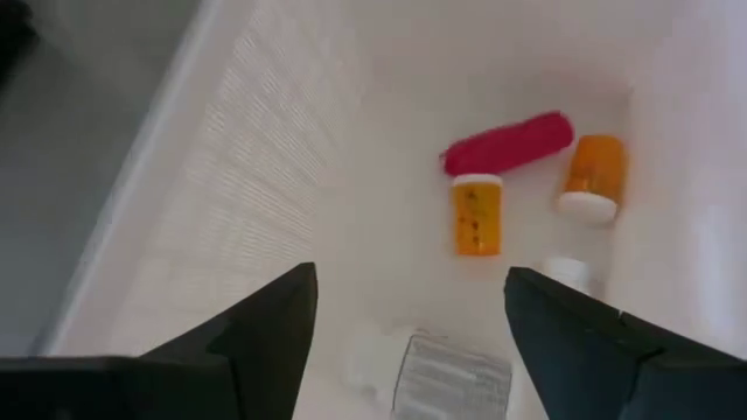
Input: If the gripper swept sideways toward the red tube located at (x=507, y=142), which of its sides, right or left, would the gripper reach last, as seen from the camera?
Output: Right.
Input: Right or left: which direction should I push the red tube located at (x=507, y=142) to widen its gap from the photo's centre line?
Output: Right.
